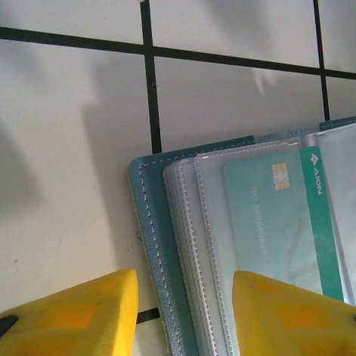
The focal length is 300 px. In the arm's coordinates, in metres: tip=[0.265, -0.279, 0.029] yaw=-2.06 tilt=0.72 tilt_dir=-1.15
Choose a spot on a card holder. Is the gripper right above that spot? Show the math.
Card holder: pixel (145, 220)
Spot straight below the gripper: (164, 274)
Offset right in the picture: about -0.008 m
Offset up in the picture: about 0.019 m
Picture right, in the arm's axes = (cos(yaw), sin(yaw)) = (cos(-2.06), sin(-2.06)) = (-0.470, -0.883)
Picture up, in the arm's axes = (-sin(yaw), cos(yaw)) = (0.883, -0.470)
Move = offset right * picture right + offset up * picture up = -0.008 * (-0.470, -0.883) + 0.019 * (0.883, -0.470) = (0.021, -0.002) m
Goal = tip + move = (0.265, -0.279) + (0.021, -0.002) = (0.286, -0.281) m
Distance to move = sqrt(0.021^2 + (-0.002)^2) = 0.021 m
Lined up (within 0.02 m)? 0.021 >= 0.02, so no
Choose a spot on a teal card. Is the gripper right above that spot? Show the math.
Teal card: pixel (272, 220)
Spot straight below the gripper: (164, 274)
Offset right in the picture: about 0.047 m
Offset up in the picture: about 0.018 m
Picture right, in the arm's axes = (cos(yaw), sin(yaw)) = (cos(-2.06), sin(-2.06)) = (-0.470, -0.883)
Picture up, in the arm's axes = (-sin(yaw), cos(yaw)) = (0.883, -0.470)
Move = offset right * picture right + offset up * picture up = 0.047 * (-0.470, -0.883) + 0.018 * (0.883, -0.470) = (-0.006, -0.050) m
Goal = tip + move = (0.265, -0.279) + (-0.006, -0.050) = (0.259, -0.329) m
Distance to move = sqrt((-0.006)^2 + (-0.050)^2) = 0.050 m
Lined up (within 0.02 m)? 0.050 >= 0.02, so no
